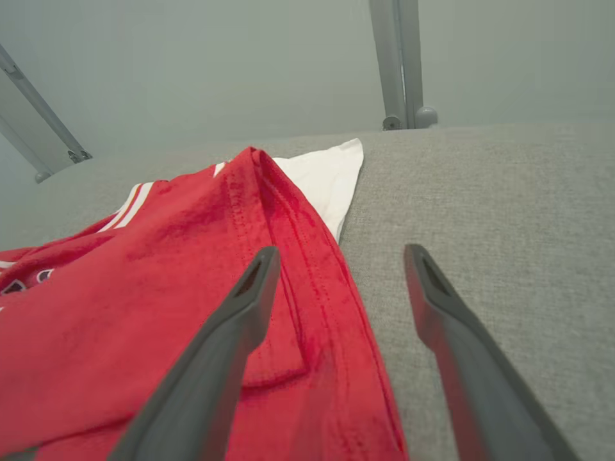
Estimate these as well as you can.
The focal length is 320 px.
What's the depth to the spot at pixel 329,43? Roughly is fine. Answer in a sentence.
Answer: It's about 54 cm away.
what depth is the red hem at 305,257 at
Roughly is fine. Answer in a sentence.
Answer: The camera is 17 cm from the red hem at 305,257.
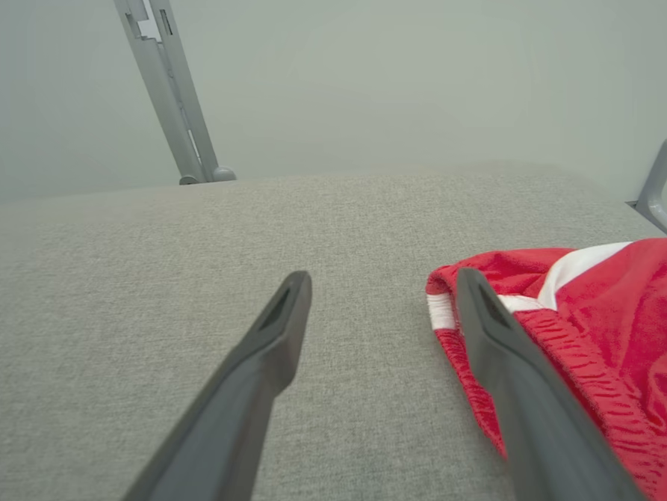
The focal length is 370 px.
What's the depth to the spot at pixel 562,173? Roughly is fine. Answer in a sentence.
Answer: It's about 38 cm away.
what depth is the spot at pixel 459,56 at
Roughly is fine. Answer in a sentence.
Answer: The camera is 60 cm from the spot at pixel 459,56.
